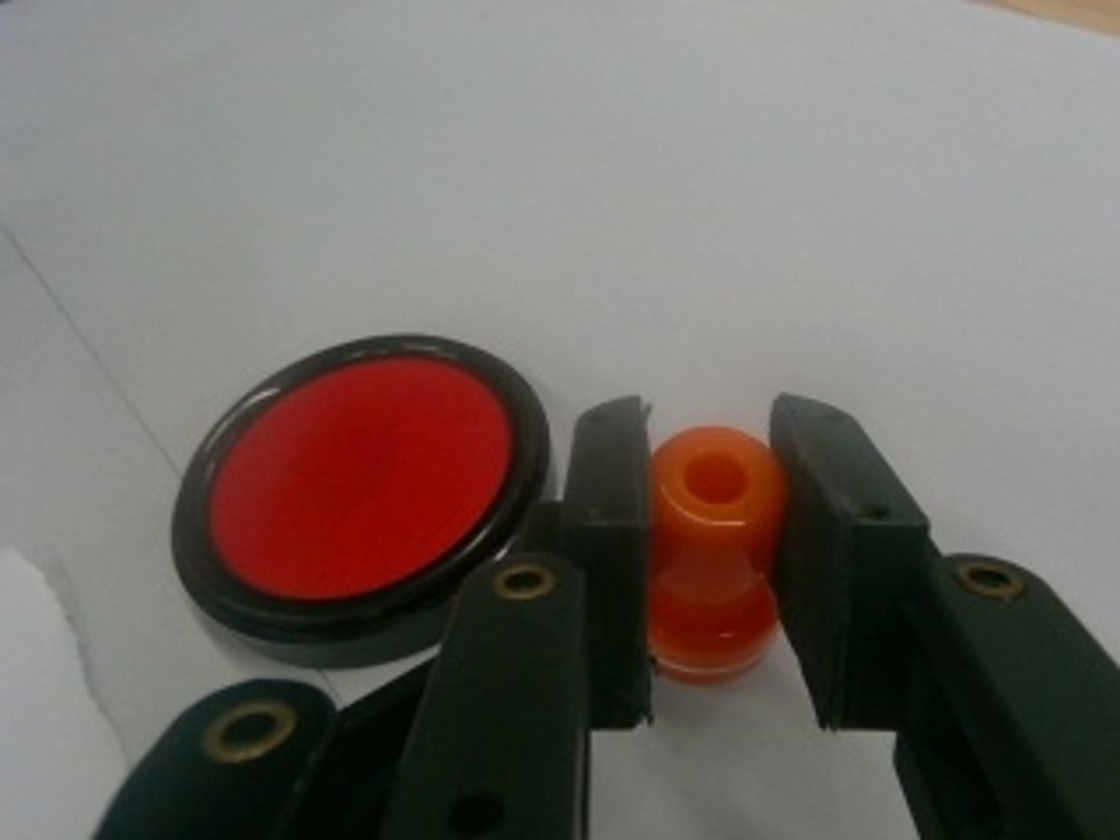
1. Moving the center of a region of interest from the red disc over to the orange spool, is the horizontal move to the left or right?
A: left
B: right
B
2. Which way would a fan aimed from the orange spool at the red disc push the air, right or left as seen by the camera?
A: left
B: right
A
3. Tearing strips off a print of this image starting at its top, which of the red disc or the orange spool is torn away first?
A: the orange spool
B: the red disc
B
